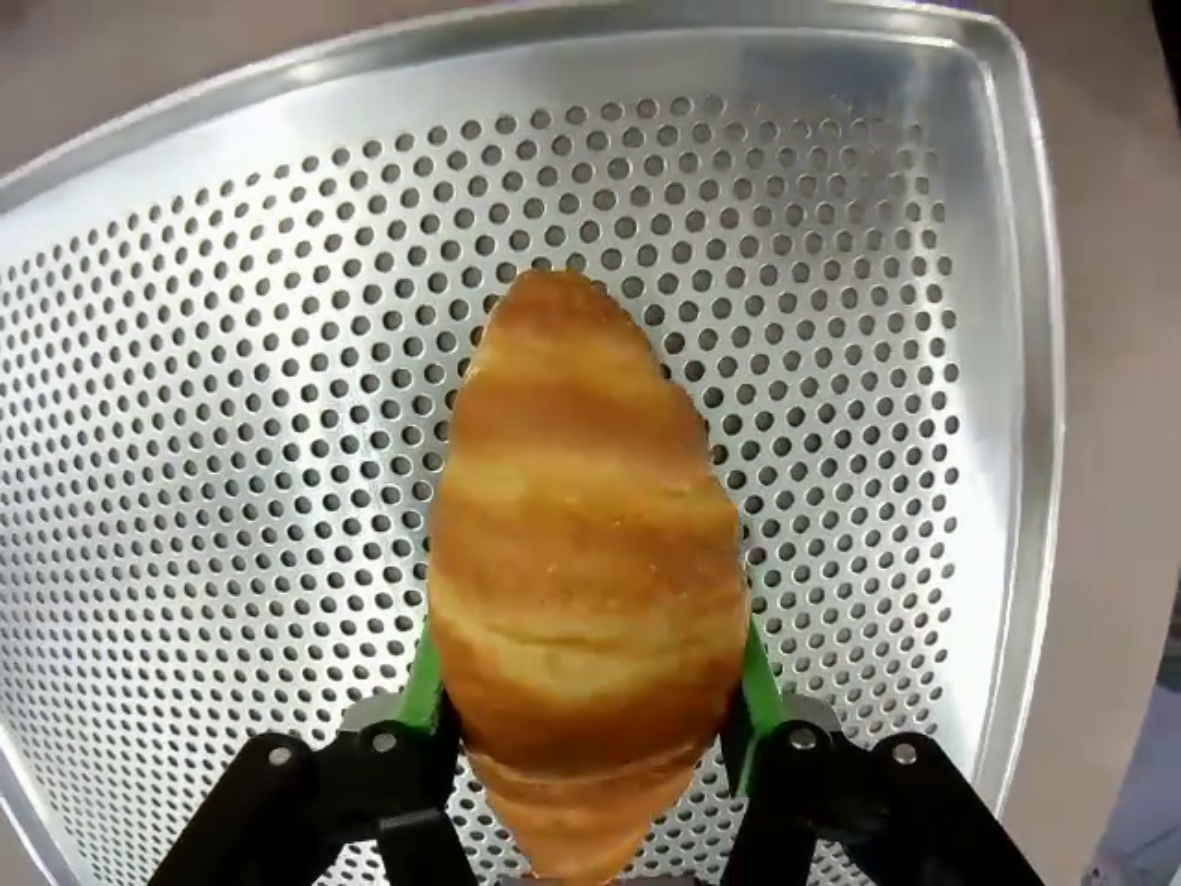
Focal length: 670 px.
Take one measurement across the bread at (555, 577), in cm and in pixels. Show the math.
Actual span ≈ 5.5 cm
Endpoints: (429, 592), (739, 557)
Apparent span = √((739 − 429)² + (592 − 557)²) = 312 px
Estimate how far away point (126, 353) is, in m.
0.152
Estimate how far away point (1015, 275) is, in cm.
14.9
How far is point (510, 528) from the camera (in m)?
0.106
